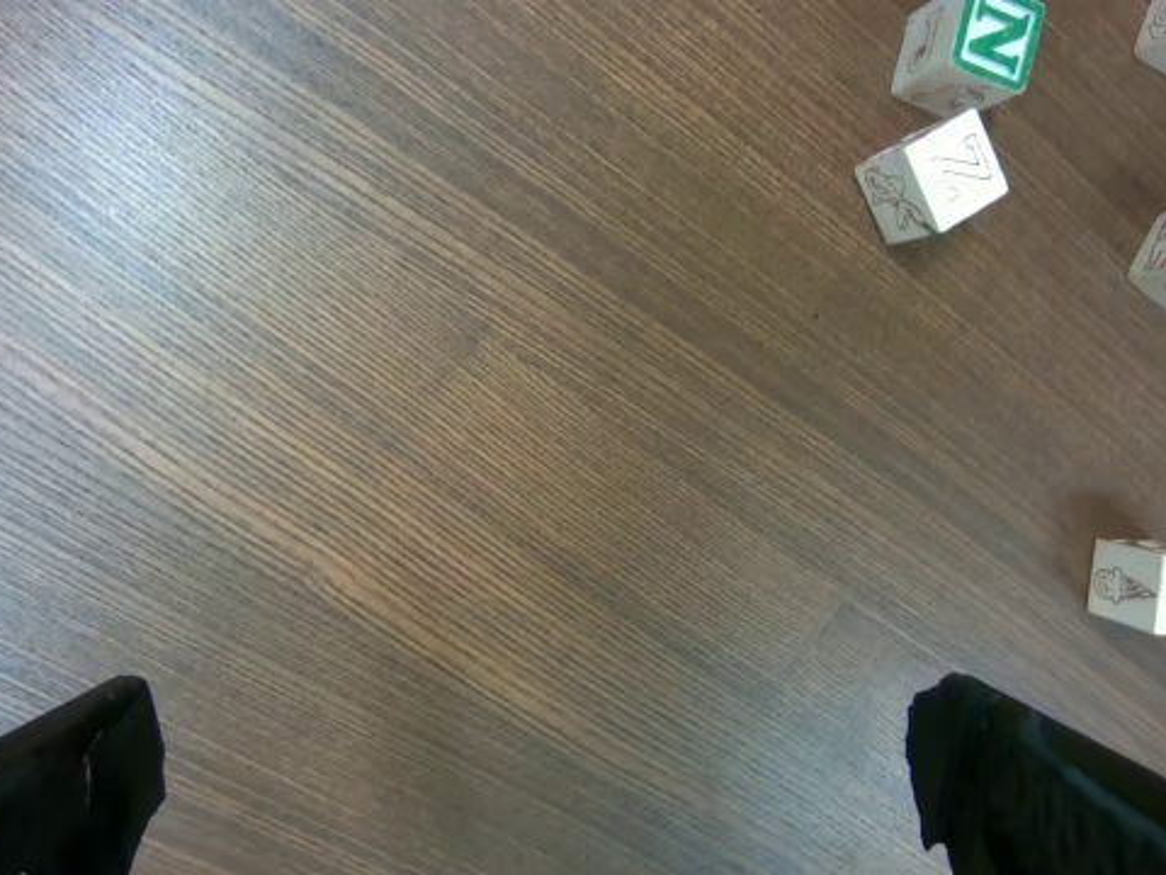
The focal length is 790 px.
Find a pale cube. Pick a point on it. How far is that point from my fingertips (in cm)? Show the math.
Where the fingertips would meet: pixel (540, 718), depth ~ 9.5 cm
Pale cube: pixel (1159, 584), depth ~ 28.4 cm
Forward = object depth - fingertip depth = 28.4 - 9.5 = 18.9 cm
Right of the fingertips ~ 22.3 cm
Down from the fingertips ~ 1.9 cm
Distance = sqrt(forward**2 + right**2 + down**2) = sqrt(18.9**2 + 22.3**2 + 1.9**2) = 29.3 cm
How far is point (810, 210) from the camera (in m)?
0.275
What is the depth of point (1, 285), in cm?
22.5
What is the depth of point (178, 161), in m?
0.232
